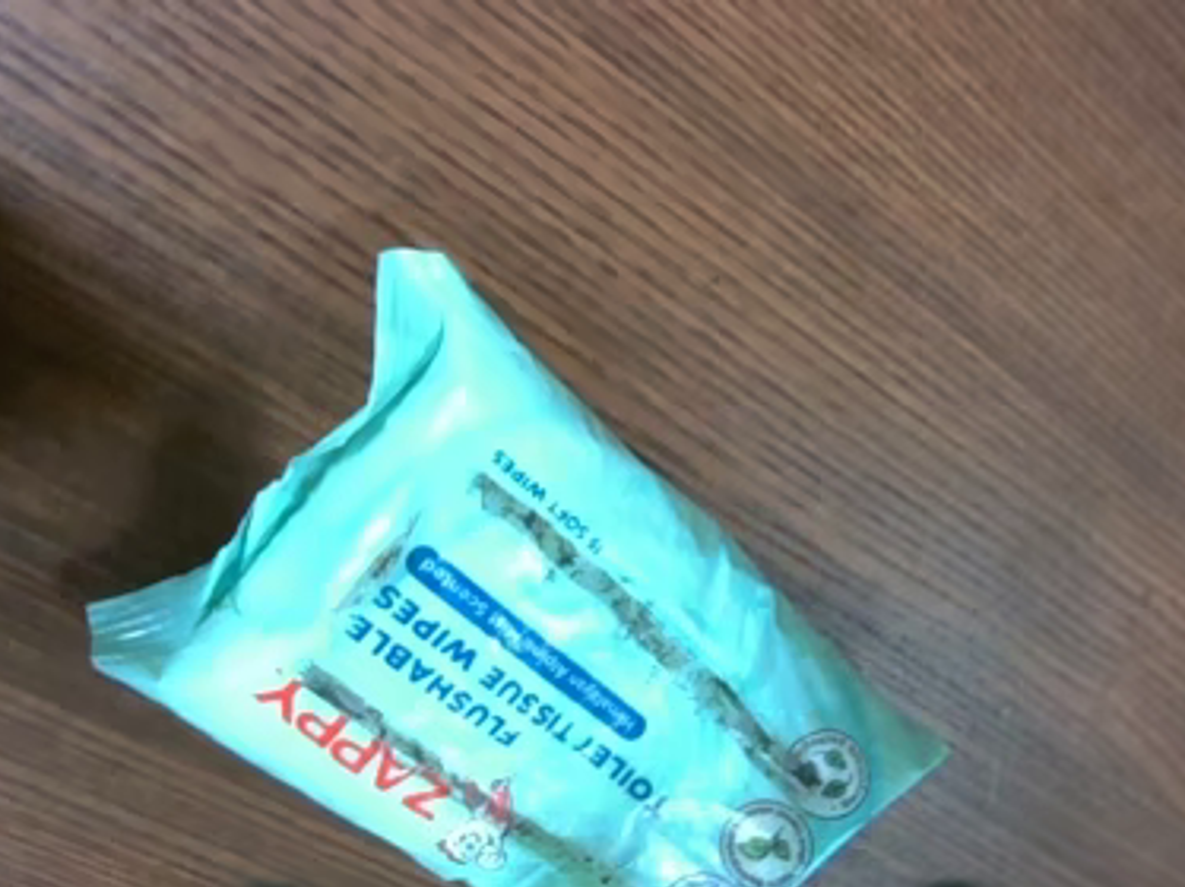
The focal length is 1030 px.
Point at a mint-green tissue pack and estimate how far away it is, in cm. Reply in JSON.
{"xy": [480, 638], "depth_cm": 14.1}
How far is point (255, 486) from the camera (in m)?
0.165
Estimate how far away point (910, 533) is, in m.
0.193
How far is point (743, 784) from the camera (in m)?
0.152
